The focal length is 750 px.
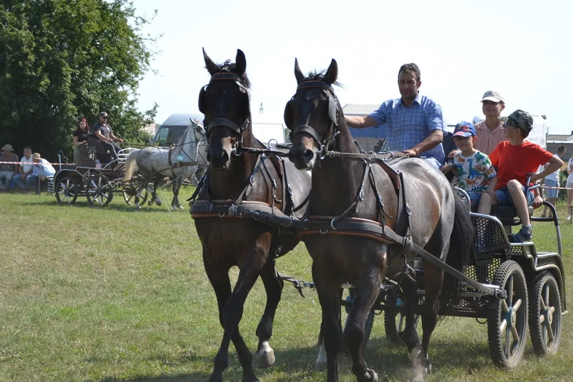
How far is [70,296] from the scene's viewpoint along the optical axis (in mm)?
8650

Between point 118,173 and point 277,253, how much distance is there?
44.3ft

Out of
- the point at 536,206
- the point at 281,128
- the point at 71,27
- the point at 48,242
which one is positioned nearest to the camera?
the point at 536,206

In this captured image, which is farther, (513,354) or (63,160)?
(63,160)

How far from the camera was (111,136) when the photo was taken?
68.4 ft

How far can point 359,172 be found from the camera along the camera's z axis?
477cm

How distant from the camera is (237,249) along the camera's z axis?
5.20 m

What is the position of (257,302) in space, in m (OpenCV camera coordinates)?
(-0.33, 1.27, 8.52)

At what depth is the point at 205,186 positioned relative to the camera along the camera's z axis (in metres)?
5.39

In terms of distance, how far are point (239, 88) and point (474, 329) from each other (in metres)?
3.92

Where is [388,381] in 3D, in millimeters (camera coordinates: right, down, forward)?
(746, 1400, 5525)

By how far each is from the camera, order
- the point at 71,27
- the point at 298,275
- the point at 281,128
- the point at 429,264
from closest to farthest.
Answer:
the point at 429,264
the point at 298,275
the point at 71,27
the point at 281,128

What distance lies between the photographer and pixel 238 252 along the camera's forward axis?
205 inches

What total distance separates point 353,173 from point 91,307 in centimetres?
440

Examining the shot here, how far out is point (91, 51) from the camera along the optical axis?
86.9 ft

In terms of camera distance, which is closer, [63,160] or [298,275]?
[298,275]

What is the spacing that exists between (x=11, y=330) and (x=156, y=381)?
2.10m

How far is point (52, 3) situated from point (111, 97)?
3.87m

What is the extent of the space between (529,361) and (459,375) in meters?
0.89

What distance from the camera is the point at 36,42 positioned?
81.1 ft

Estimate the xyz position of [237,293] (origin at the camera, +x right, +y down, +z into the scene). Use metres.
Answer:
(-0.33, 0.69, 5.03)

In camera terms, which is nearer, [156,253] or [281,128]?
[156,253]

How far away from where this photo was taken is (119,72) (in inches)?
1096
